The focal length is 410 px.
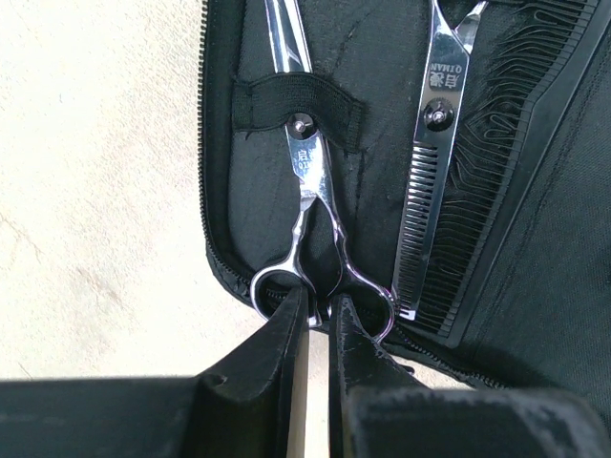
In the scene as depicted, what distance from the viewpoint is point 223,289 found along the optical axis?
6.77 inches

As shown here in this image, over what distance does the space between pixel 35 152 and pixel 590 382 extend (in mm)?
223

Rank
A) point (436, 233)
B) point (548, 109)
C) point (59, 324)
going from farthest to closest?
point (59, 324) → point (436, 233) → point (548, 109)

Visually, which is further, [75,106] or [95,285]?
[95,285]

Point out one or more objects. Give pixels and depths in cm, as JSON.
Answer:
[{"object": "elastic strap", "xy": [301, 95], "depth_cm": 12.6}]

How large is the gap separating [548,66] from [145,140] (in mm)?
135

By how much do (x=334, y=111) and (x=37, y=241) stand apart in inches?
5.90

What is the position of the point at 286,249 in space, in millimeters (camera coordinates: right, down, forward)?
(-6, 7, 150)

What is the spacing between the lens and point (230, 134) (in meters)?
0.140

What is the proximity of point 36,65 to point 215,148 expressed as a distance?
0.077 metres

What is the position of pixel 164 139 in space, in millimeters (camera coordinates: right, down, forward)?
(-51, -32, 155)

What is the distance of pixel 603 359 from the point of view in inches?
4.78

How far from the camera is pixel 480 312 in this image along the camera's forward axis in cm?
13.1

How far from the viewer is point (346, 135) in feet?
0.415

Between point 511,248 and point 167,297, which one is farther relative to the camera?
point 167,297

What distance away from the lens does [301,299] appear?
13.0cm

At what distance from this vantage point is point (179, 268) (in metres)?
0.175

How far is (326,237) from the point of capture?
0.467 feet
